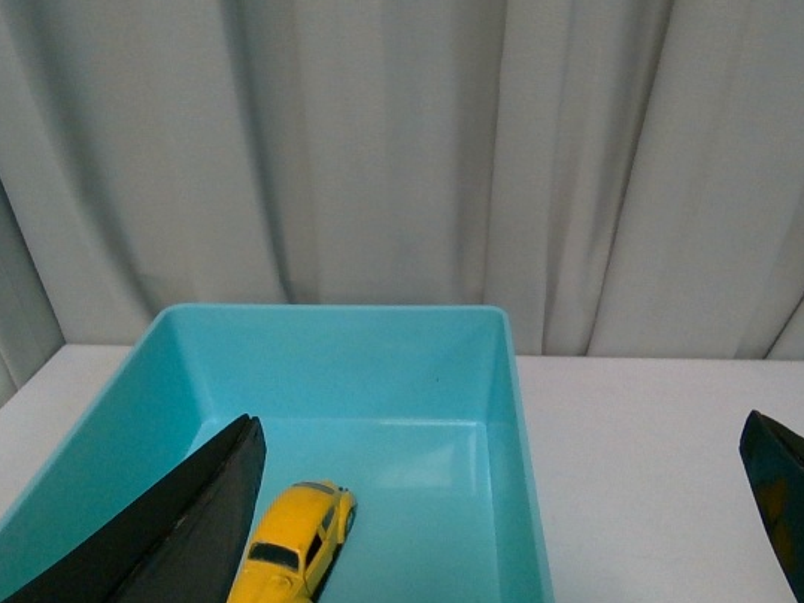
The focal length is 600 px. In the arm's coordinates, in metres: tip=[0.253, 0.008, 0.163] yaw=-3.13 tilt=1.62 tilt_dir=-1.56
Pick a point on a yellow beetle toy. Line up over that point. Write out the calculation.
Yellow beetle toy: at (288, 560)
Going straight down, the gripper lands: below the picture
Error right in the picture ≈ -0.083 m
Error up in the picture ≈ 0.134 m
Picture right, in the arm's axes = (cos(yaw), sin(yaw)) = (cos(-3.13), sin(-3.13)) = (-1.000, -0.012)
Picture up, in the arm's axes = (-sin(yaw), cos(yaw)) = (0.012, -1.000)
Move = error right · picture right + error up · picture up = -0.083 · (-1.000, -0.012) + 0.134 · (0.012, -1.000) = (0.085, -0.133) m
New position = tip + move = (0.253, 0.008) + (0.085, -0.133) = (0.338, -0.125) m
Length of the move = √(0.085² + (-0.133)²) = 0.158 m
Lined up before the move (within 0.02 m)? 0.158 ≥ 0.02, so no
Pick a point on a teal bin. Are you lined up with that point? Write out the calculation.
Teal bin: at (470, 320)
Going straight down, the gripper lands: below the picture
Error right in the picture ≈ 0.017 m
Error up in the picture ≈ 0.285 m
Picture right, in the arm's axes = (cos(yaw), sin(yaw)) = (cos(-3.13), sin(-3.13)) = (-1.000, -0.012)
Picture up, in the arm's axes = (-sin(yaw), cos(yaw)) = (0.012, -1.000)
Move = error right · picture right + error up · picture up = 0.017 · (-1.000, -0.012) + 0.285 · (0.012, -1.000) = (-0.014, -0.285) m
New position = tip + move = (0.253, 0.008) + (-0.014, -0.285) = (0.239, -0.277) m
Length of the move = √((-0.014)² + (-0.285)²) = 0.285 m
Lined up (within 0.02 m)? 0.285 ≥ 0.02, so no
